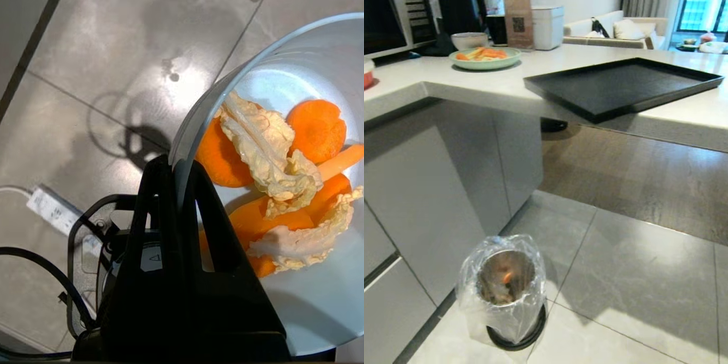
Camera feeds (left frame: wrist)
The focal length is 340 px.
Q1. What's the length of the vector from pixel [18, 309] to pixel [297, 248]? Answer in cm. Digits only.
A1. 83.9

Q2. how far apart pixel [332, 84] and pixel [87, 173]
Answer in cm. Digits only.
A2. 64.0

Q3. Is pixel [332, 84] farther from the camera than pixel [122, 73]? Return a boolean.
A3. false

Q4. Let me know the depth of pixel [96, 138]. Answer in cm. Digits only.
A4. 75.6

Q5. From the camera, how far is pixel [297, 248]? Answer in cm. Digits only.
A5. 20.4

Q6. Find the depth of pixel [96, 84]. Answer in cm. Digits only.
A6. 73.2

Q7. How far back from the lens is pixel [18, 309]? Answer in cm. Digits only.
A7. 82.6

